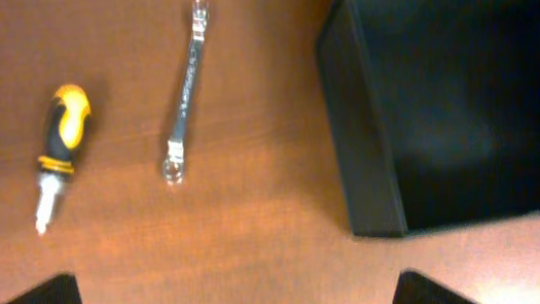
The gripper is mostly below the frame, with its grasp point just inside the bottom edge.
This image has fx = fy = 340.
<question>From the jaws, how far left or right is the silver wrench at (173, 164)? In centimeters, please. Reply in plain English.</question>
<answer>5.6 cm left to line up with the silver wrench at (173, 164).</answer>
<question>What is the forward (approach-axis) distance from the jaw tips to the yellow-and-black screwdriver at (70, 105)? In centimeters, please. Reply in plain English.</question>
<answer>Estimated 19.1 cm.</answer>
<question>what's the in-plane offset to the yellow-and-black screwdriver at (70, 105) from the tool tip's line
In centimeters, please. Reply in plain English.</question>
<answer>Move the gripper 13.5 cm left and 0.2 cm up.</answer>
<question>The silver wrench at (173, 164): still ahead of the fingertips after they advance 10 cm in the direction they face? Return a boolean.</question>
<answer>true</answer>
